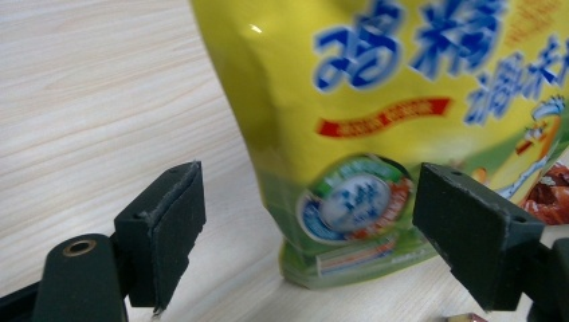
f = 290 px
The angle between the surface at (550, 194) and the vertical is 85 degrees.
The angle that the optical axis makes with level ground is 55 degrees.
